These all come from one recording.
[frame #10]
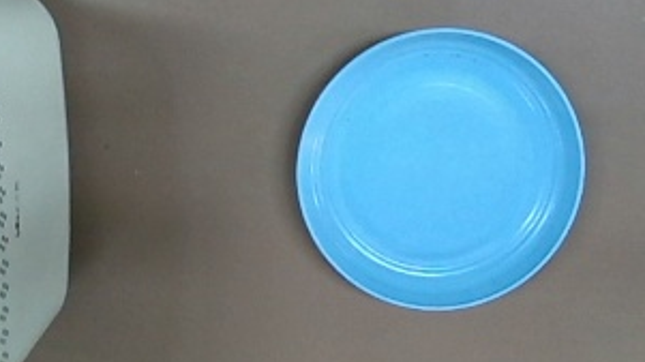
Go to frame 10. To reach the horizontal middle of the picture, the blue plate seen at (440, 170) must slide left.
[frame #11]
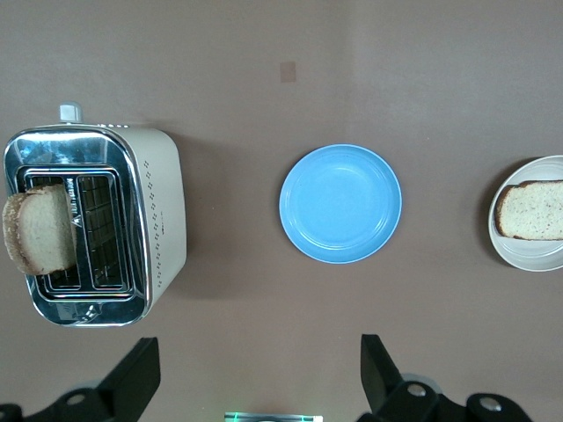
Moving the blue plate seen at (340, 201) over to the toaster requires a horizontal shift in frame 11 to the left.
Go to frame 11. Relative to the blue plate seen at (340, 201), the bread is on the left in the image.
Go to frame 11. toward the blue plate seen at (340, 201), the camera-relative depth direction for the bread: farther
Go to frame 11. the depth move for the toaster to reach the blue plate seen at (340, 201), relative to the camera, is farther
